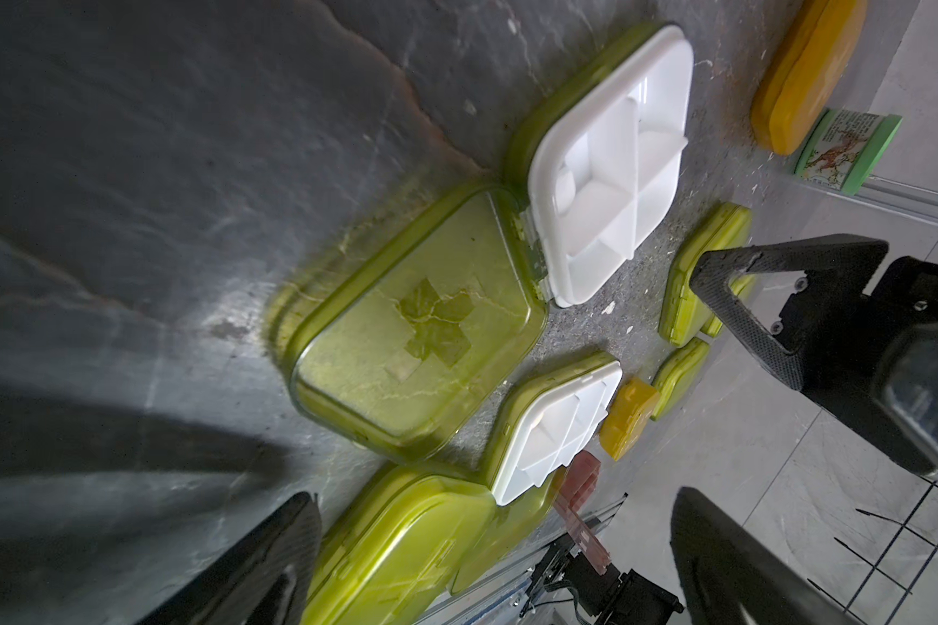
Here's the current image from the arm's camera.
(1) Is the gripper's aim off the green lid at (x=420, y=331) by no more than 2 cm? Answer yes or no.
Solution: no
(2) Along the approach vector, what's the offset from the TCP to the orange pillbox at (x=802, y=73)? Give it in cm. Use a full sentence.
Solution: Projected onto the approach axis, the distance from the fingertips to the orange pillbox at (x=802, y=73) comes to 15.7 cm.
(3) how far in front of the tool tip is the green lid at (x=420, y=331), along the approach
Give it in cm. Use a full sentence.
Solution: Counting only the direction the gripper points, the green lid at (x=420, y=331) is ahead of the jaw tips by 2.6 cm.
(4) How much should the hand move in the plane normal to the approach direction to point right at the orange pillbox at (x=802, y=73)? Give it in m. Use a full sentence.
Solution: To center the orange pillbox at (x=802, y=73) on the tool axis, the gripper moves 0.160 m right and 0.106 m up.
